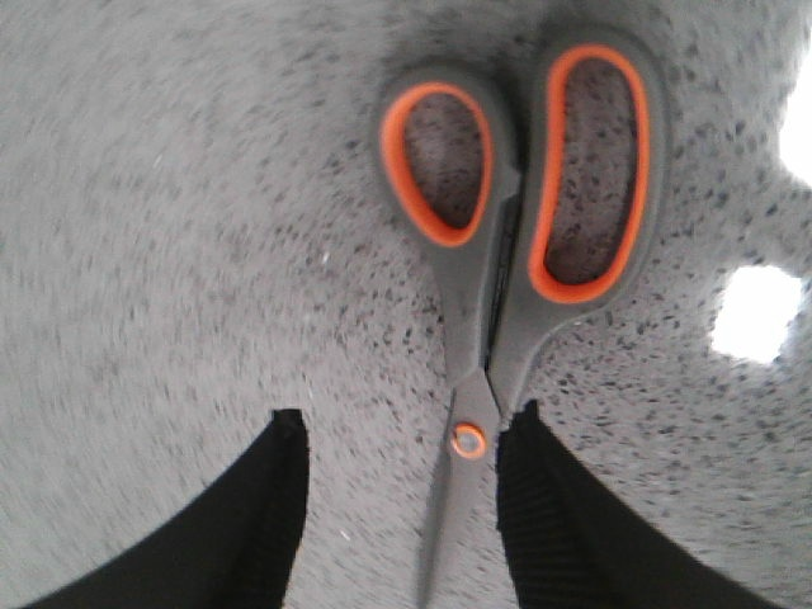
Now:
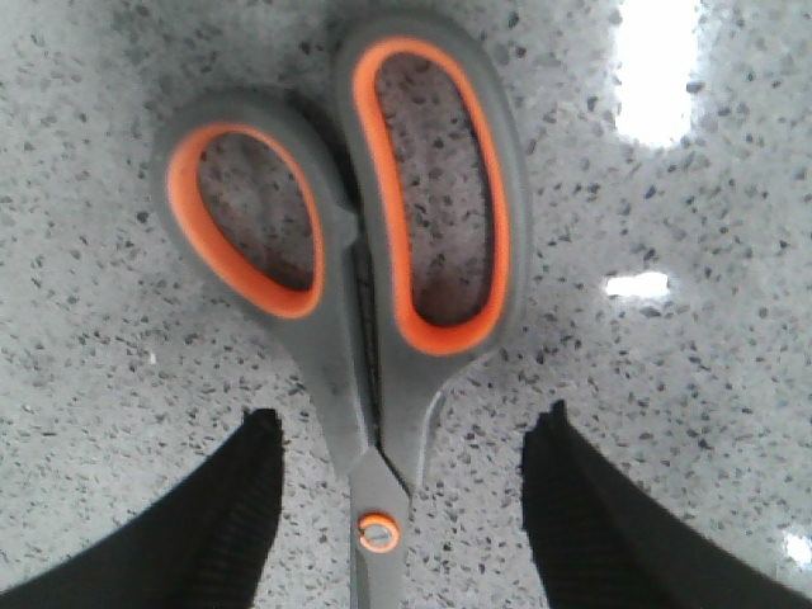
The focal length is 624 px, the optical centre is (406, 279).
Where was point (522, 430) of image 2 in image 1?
[609, 388]
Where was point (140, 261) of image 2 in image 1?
[339, 179]
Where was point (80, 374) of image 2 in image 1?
[268, 258]
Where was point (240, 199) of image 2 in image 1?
[429, 147]
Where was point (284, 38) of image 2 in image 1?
[505, 30]
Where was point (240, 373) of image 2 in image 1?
[389, 285]
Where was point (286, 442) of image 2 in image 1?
[409, 350]
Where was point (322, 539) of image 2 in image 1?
[418, 439]
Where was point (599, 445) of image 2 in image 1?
[675, 416]
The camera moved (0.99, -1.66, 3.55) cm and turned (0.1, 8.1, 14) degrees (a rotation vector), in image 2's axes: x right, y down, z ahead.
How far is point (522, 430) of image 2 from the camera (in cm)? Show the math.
Same point in image 1: (609, 388)
Lens distortion: small
Corrected for the turn = (609, 388) rotated by (-0.1, -8.1, -14) degrees = (535, 345)
Shift in y = 345 − 430 = -85 px
Pixels from centre = 345 − 279 = 66 px
Depth = (focal length × move down − pixels from centre × move ahead) / shift = (624 × (-1.66) − 66 × 3.55) / (-85) = (-1035.84 − 234.3) / (-85) = -1270.14 / (-85) = 14.9 cm
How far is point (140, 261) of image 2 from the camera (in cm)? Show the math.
Same point in image 1: (339, 179)
Lens distortion: small
Corrected for the turn = (339, 179) rotated by (-0.1, -8.1, -14) degrees = (226, 208)
Shift in x = 226 − 140 = 86 px
Pixels from centre = 226 − 406 = -180 px
Depth = (focal length × move right − pixels from centre × move ahead) / shift = (624 × 0.99 − (-180) × 3.55) / 86 = (617.76 − (-639)) / 86 = 1256.76 / 86 = 14.6 cm
